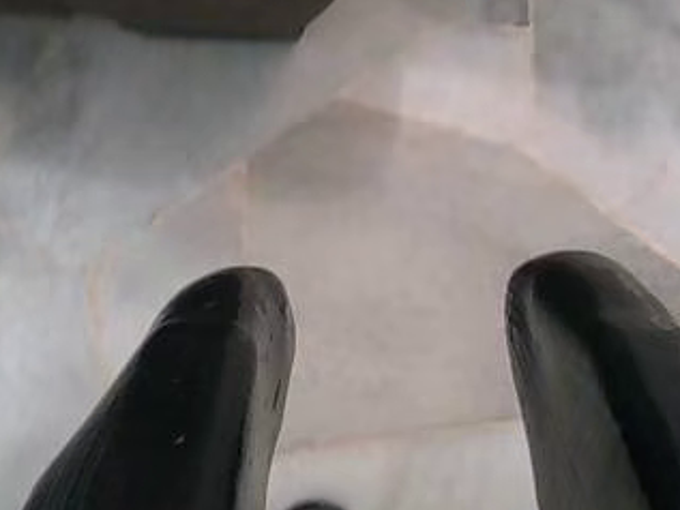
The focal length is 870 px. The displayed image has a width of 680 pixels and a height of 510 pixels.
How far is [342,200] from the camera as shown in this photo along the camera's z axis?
665 mm

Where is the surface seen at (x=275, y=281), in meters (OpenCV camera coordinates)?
(-0.007, 0.003, 0.100)

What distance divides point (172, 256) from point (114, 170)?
81 millimetres

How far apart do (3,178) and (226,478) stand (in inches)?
26.00

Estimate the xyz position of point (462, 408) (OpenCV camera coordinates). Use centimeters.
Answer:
(9.0, 11.3, 65.1)

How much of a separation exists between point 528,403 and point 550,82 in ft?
1.994

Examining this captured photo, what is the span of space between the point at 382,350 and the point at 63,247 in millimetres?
256

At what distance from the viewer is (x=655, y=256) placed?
662mm

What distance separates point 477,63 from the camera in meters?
0.674

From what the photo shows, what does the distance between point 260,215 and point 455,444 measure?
0.224m

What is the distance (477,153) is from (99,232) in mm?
295

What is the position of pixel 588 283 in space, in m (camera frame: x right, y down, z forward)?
(0.025, 0.003, 0.089)

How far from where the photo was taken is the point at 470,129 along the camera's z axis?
66.9cm

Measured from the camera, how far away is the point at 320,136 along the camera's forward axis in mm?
669

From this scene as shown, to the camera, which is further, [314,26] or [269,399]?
[314,26]

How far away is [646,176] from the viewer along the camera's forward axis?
667 mm

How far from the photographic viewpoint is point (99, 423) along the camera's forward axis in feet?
0.226

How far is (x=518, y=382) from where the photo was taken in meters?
0.106

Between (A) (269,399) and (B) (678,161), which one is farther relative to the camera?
(B) (678,161)

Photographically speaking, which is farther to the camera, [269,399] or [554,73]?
[554,73]

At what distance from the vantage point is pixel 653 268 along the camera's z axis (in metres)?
0.660
